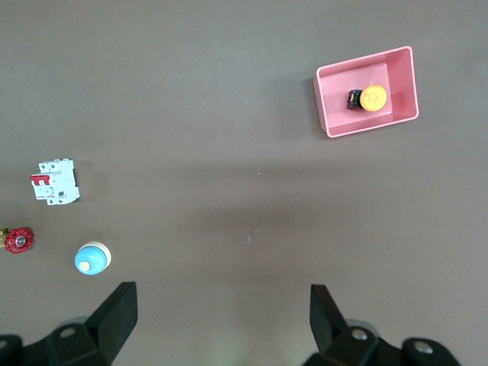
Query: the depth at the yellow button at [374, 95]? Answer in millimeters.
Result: Approx. 437 millimeters.
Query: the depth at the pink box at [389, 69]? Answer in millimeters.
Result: Approx. 497 millimeters.
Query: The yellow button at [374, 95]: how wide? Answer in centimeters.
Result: Approx. 3.8 centimeters.
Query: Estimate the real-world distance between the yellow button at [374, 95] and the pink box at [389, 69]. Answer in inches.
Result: Approx. 4.0 inches.
